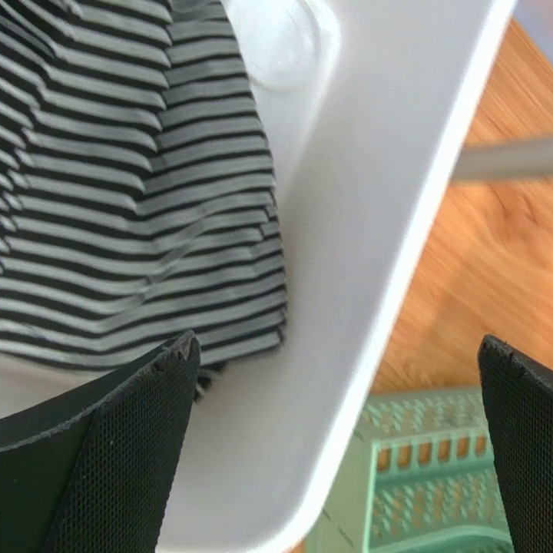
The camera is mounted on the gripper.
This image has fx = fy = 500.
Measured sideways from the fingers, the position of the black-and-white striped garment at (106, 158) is 0.11 meters left.
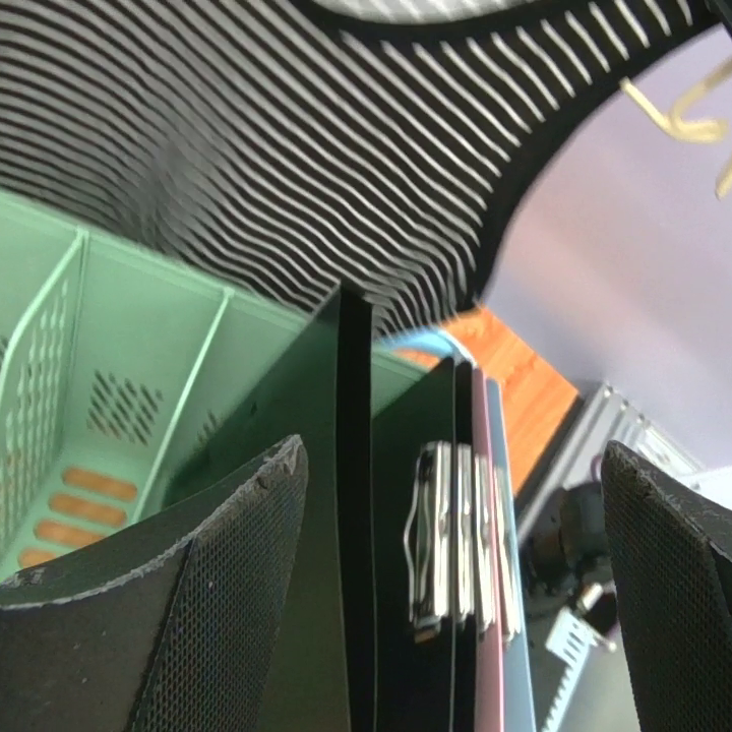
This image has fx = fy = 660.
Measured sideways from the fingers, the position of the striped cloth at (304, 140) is 0.08 meters left.
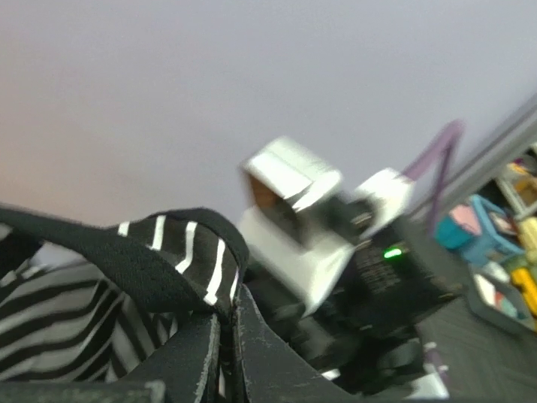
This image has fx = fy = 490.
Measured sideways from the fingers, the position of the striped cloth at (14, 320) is 0.08 meters left.
